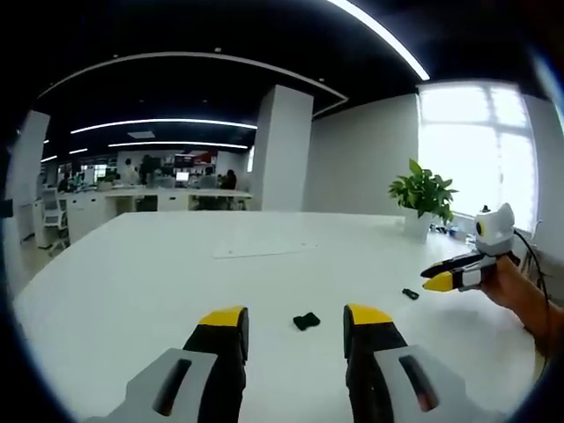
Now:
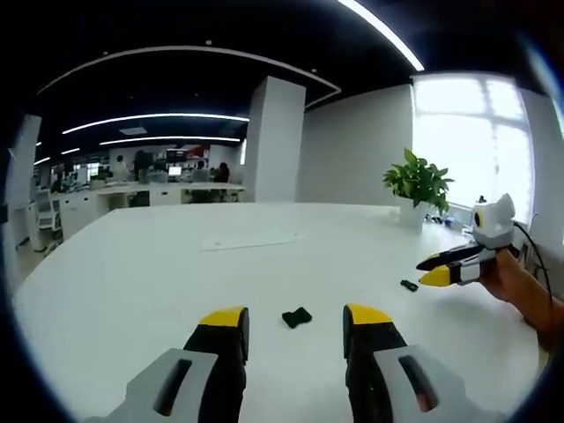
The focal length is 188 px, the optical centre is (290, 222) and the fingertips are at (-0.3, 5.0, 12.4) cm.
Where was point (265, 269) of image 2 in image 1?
[275, 276]
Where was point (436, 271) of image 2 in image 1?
[439, 277]
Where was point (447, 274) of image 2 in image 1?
[449, 279]
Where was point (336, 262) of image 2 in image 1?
[341, 270]
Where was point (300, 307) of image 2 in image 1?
[309, 312]
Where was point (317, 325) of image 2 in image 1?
[324, 328]
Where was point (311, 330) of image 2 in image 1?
[318, 333]
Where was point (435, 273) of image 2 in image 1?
[438, 279]
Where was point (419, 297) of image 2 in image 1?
[421, 304]
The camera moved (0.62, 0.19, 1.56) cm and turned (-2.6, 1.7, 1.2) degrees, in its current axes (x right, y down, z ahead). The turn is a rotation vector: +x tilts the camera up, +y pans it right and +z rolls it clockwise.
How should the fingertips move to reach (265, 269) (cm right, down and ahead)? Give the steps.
Match in image 1: (275, 276)
Lens distortion: small
Without the rotation = (275, 276) rotated by (2.6, -1.7, -1.2) degrees = (271, 267)
Disparity in x = 271 - 265 = 6 px, too small to triangulate
Estimated depth ≈ 28.9 cm
Right of the camera ≈ -3.9 cm
Down from the camera ≈ 7.4 cm
Offset = (right, down, depth) - fingertips = (-3.9, 7.4, 28.9) - (-0.3, 5.0, 12.4) = (-3.6, 2.4, 16.5) cm
Between the fingers? no
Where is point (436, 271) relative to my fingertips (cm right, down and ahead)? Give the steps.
Match in image 1: (439, 277)
Lens distortion: too large to triangulate
Estimated depth ≈ 19.8 cm
Right of the camera ≈ 20.6 cm
Down from the camera ≈ 7.0 cm
Offset = (right, down, depth) - fingertips = (20.6, 7.0, 19.8) - (-0.3, 5.0, 12.4) = (20.9, 2.0, 7.4) cm
Between the fingers? no
